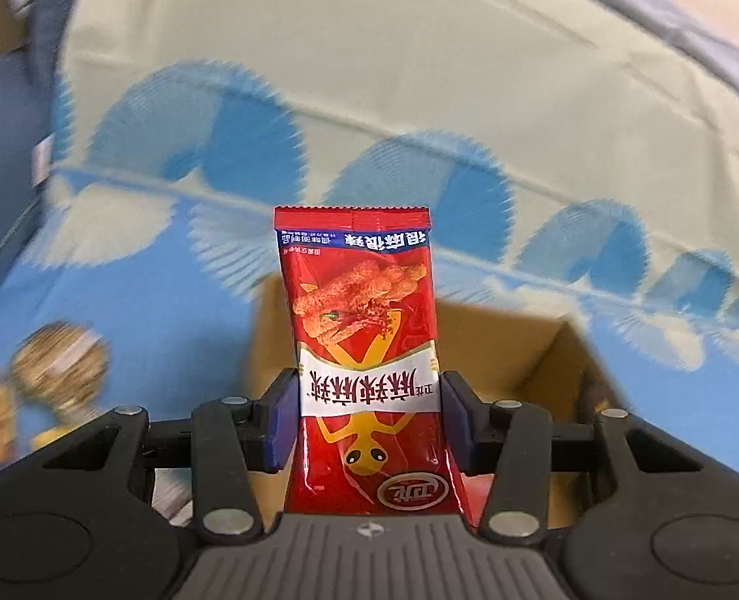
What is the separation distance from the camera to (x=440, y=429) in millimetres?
146

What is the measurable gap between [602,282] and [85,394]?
2.438 feet

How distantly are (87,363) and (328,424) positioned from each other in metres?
0.284

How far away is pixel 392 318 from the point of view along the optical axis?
6.41 inches

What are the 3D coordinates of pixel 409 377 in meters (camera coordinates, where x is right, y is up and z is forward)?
(0.013, -0.025, 0.153)

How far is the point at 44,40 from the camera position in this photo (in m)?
0.411

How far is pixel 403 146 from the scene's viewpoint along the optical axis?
57.9cm

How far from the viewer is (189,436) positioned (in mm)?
91

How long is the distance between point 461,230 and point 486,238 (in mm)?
42

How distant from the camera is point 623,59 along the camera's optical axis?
575mm

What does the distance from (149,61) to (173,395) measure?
371 mm

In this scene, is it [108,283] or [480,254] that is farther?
[480,254]

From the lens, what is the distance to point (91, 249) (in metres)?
0.475

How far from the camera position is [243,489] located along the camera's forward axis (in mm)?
70

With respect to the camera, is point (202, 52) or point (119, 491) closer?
point (119, 491)

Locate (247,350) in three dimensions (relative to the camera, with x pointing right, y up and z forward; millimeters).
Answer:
(-116, -49, 452)

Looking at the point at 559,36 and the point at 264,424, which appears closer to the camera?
the point at 264,424

